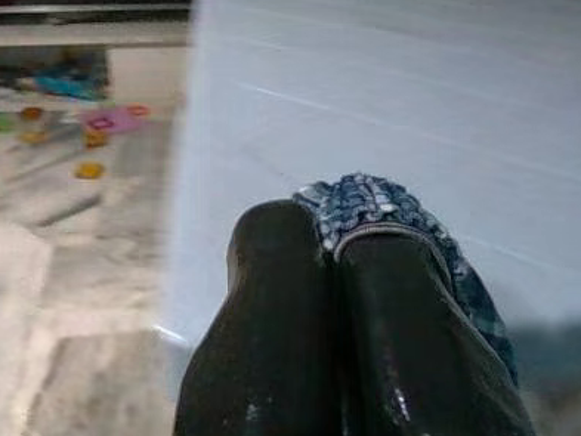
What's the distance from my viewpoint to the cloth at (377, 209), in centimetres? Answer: 9.0 centimetres
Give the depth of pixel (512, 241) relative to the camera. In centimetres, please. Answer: 32.1 centimetres
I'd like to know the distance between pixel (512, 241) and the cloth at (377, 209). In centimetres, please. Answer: 25.4 centimetres
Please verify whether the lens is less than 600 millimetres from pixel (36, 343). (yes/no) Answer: No
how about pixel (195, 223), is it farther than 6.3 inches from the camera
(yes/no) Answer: Yes
